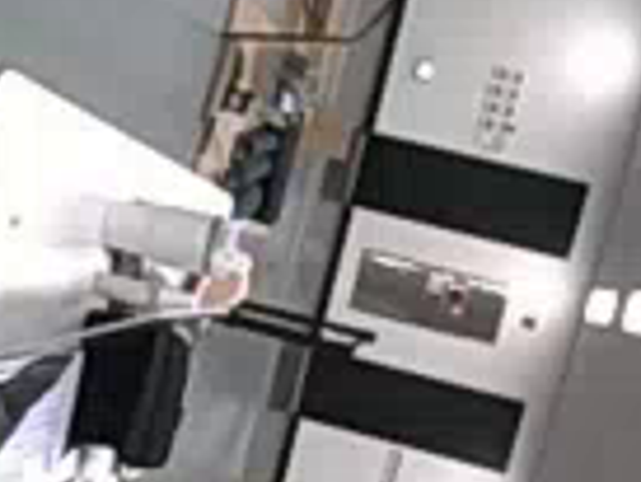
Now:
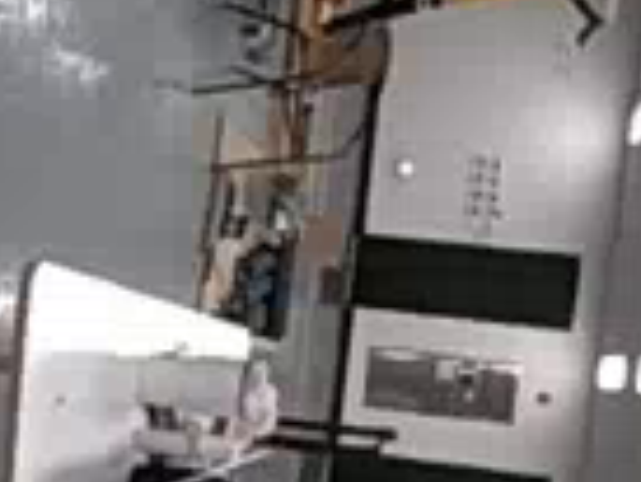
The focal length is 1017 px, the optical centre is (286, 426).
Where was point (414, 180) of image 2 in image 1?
[431, 82]
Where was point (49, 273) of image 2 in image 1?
[13, 83]
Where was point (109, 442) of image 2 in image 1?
[66, 278]
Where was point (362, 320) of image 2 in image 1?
[360, 220]
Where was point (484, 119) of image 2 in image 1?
[511, 27]
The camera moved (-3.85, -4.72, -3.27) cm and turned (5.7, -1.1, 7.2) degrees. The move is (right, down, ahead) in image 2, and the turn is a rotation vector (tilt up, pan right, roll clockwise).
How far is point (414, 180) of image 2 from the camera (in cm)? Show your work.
In image 1: (431, 82)
Lens distortion: small
Corrected for the turn = (431, 82) rotated by (-5.7, 1.1, -7.2) degrees = (410, 174)
Disparity in y = 174 - 180 = -6 px, too small to triangulate
Depth by eye ≈ 907.8 cm
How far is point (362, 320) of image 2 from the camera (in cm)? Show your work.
In image 1: (360, 220)
Lens distortion: small
Corrected for the turn = (360, 220) rotated by (-5.7, 1.1, -7.2) degrees = (359, 314)
Disparity in y = 314 - 320 = -6 px, too small to triangulate
Depth by eye ≈ 919.5 cm
